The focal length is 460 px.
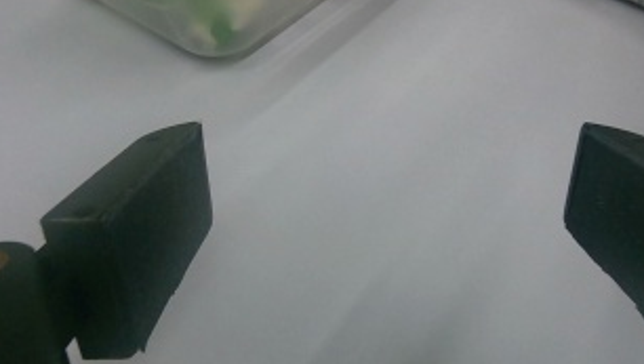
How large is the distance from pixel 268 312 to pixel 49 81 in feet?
0.512

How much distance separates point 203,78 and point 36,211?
0.086 metres

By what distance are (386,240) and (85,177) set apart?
0.386 feet

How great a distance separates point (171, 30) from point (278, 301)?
0.133 meters

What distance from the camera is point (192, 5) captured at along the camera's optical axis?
0.615 feet

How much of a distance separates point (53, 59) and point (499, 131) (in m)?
0.211

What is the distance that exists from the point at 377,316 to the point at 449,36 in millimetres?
150

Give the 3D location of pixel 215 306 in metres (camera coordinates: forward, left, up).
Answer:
(0.150, 0.033, -0.039)

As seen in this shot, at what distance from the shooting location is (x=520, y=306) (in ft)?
0.468

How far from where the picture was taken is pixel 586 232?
88mm

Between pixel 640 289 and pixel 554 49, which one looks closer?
pixel 640 289

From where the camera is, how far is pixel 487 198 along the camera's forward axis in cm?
16.8

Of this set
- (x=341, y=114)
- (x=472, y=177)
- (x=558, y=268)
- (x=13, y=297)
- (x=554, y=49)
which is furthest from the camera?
(x=554, y=49)

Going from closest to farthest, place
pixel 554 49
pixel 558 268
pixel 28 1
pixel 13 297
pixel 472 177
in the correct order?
pixel 13 297 < pixel 558 268 < pixel 472 177 < pixel 554 49 < pixel 28 1

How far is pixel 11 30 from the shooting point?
24.3cm

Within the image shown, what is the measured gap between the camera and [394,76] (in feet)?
0.688

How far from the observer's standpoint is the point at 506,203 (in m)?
0.166

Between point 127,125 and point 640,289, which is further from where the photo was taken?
point 127,125

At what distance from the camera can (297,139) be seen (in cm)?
19.0

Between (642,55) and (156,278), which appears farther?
(642,55)

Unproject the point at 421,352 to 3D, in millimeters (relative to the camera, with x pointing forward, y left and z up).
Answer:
(137, -30, -51)

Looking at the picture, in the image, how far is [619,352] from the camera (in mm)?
132

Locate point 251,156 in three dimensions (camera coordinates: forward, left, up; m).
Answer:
(0.185, 0.028, 0.010)
